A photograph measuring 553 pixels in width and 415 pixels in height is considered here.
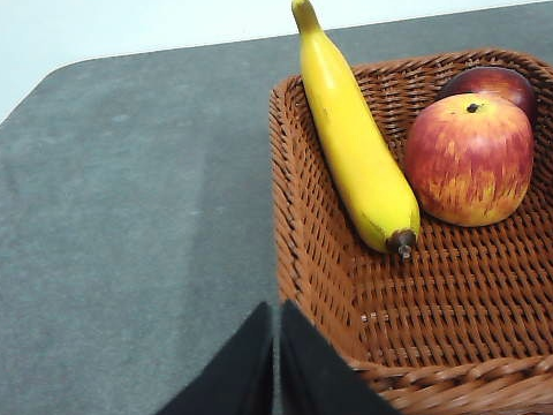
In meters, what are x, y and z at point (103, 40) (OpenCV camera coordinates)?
(-0.230, -0.221, 0.690)

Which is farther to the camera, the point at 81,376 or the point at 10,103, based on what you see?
the point at 10,103

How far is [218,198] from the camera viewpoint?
15.17 inches

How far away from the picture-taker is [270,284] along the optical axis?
305mm

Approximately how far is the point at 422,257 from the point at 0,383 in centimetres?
23.1

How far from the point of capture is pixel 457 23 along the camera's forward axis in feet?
2.169

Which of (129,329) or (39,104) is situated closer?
(129,329)

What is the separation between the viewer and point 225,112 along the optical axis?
0.512 metres

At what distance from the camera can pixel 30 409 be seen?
9.94 inches

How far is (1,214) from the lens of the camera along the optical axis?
400 mm

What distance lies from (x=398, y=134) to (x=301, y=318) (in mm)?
322

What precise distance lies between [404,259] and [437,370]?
0.305ft

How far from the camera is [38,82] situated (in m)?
0.717

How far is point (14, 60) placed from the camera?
69.9cm

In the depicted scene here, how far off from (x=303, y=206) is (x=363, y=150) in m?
0.070

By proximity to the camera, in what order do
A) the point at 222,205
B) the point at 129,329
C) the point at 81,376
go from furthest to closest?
1. the point at 222,205
2. the point at 129,329
3. the point at 81,376

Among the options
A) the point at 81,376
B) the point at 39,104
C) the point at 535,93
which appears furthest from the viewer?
the point at 39,104

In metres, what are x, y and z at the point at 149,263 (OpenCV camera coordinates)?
(-0.080, 0.035, 0.332)

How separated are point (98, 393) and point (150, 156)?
9.36 inches

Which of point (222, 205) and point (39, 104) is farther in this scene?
point (39, 104)

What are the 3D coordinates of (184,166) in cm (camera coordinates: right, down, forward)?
(-7.6, -3.4, 43.1)

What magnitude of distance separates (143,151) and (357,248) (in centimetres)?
23.8

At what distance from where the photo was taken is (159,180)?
1.363 feet
